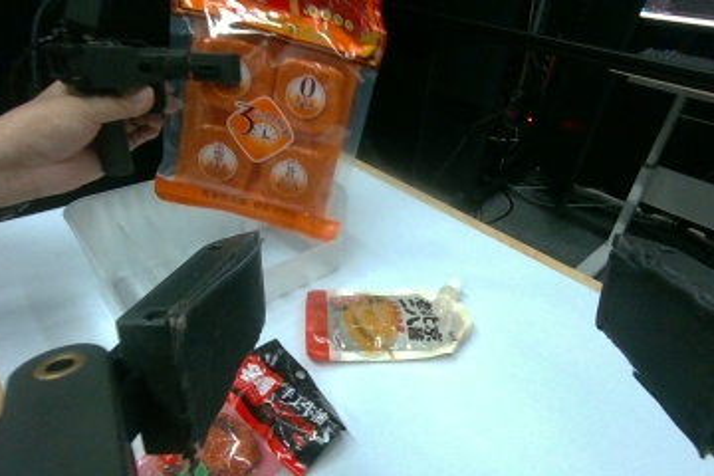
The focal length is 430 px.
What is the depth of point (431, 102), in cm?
161.1
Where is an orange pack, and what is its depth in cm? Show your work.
Location: (264, 133)
Edges: (183, 103), (361, 121)
Size in the image = √((361 − 183)² + (121 − 103)²) = 179 px
Real size ≈ 16.2 cm
Depth = focal length × real size / size in the image = 430 × 16.2 / 179 = 38.9 cm
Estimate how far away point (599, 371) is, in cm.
40.4
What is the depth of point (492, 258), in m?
0.539
